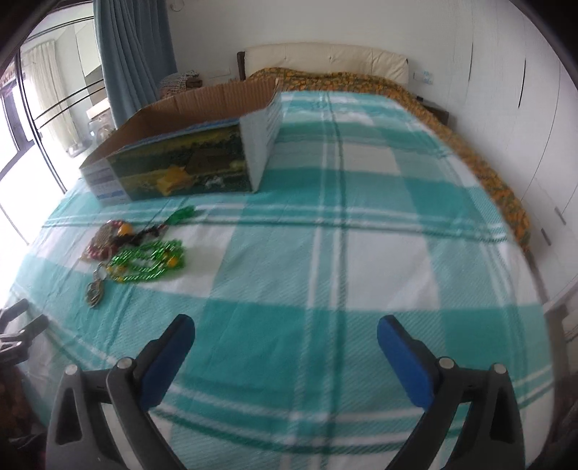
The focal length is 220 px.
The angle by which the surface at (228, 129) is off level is 90 deg.
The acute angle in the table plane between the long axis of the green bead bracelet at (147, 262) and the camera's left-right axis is 6 deg.
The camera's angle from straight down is 42 deg.
